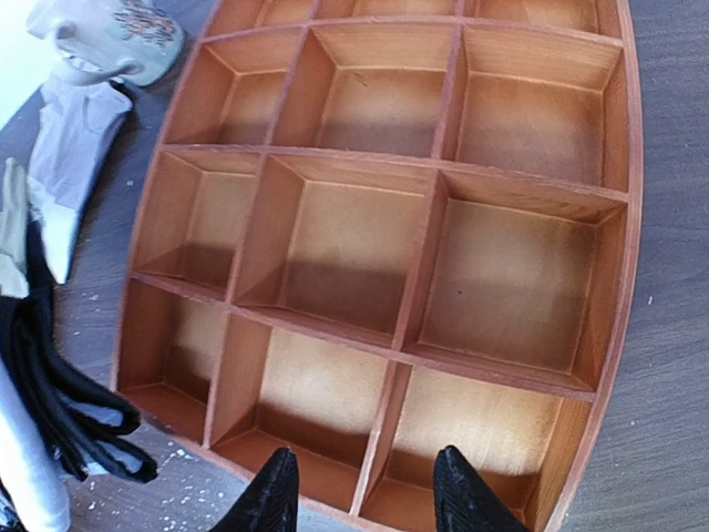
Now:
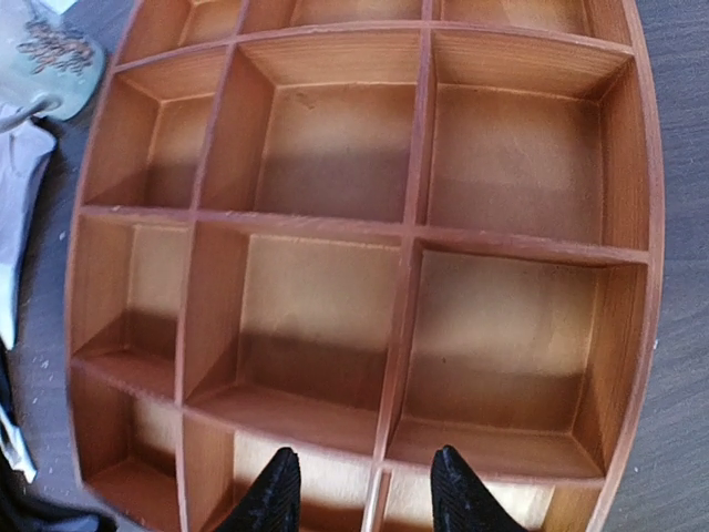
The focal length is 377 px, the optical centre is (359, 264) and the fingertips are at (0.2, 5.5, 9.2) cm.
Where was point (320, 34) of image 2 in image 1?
[376, 24]
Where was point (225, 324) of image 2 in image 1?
[276, 248]
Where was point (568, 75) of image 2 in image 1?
[573, 66]
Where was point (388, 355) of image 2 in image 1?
[408, 274]
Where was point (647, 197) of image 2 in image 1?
[628, 152]
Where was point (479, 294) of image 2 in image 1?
[493, 238]
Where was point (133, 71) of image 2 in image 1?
[217, 43]
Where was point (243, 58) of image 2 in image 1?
[314, 38]
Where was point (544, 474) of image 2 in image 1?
[540, 382]
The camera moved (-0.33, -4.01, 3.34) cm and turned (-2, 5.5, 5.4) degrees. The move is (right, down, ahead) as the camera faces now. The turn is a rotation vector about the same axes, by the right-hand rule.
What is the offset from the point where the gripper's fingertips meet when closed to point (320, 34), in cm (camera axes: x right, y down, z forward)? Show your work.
Same point in image 1: (376, 24)
Lens distortion: too large to triangulate
Depth by eye: about 13.9 cm
Right of the camera: about -1.6 cm
Down from the camera: about -9.7 cm
From the fingertips = (right, down, depth) - fingertips = (-1.6, -9.7, 13.9) - (0.2, 5.5, 9.2) = (-1.8, -15.2, 4.7) cm
Is that point where the fingertips would close? no
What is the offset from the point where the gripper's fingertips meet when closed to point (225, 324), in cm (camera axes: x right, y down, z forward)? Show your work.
Same point in image 1: (276, 248)
Lens distortion: small
With the camera's turn undone = (276, 248) rotated by (2, -5.5, -5.4) degrees = (235, 244)
Disparity in y = 244 - 324 = -80 px
Pixels from centre = 244 - 264 = -20 px
Depth = (focal length * move down - pixels from centre * move ahead) / disparity = (377 * (-4.01) - (-20) * 3.34) / (-80) = (-1511.77 - (-66.8)) / (-80) = -1444.97 / (-80) = 18.1 cm
Right of the camera: about -6.8 cm
Down from the camera: about 3.0 cm
From the fingertips = (right, down, depth) - fingertips = (-6.8, 3.0, 18.1) - (0.2, 5.5, 9.2) = (-7.0, -2.5, 8.9) cm
Is that point where the fingertips would close? no
